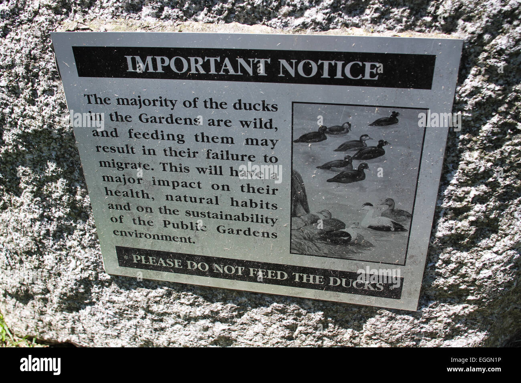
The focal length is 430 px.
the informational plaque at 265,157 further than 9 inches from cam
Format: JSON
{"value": true}
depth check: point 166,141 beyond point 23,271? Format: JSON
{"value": false}
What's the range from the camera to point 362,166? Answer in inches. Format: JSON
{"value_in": 17.9}
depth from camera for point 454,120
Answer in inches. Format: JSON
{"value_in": 16.9}
